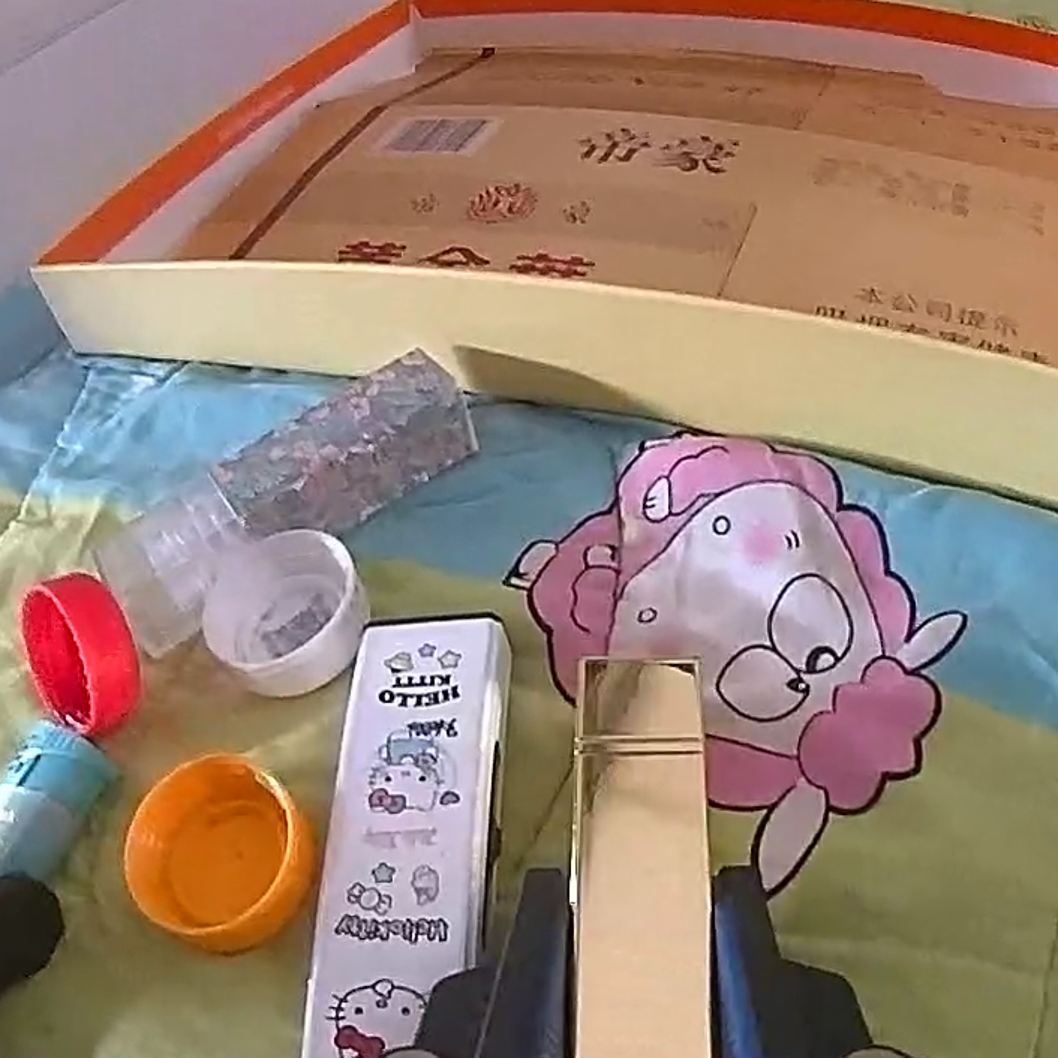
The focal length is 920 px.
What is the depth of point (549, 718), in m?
0.15
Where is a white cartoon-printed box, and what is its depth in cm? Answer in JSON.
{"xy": [400, 911], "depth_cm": 12.1}
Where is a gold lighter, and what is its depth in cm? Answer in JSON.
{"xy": [642, 871], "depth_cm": 11.6}
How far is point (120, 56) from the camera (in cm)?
27.4
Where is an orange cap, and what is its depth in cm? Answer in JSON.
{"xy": [218, 851], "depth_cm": 13.6}
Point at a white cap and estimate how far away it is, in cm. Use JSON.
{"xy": [283, 601], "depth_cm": 16.0}
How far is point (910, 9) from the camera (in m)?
0.27
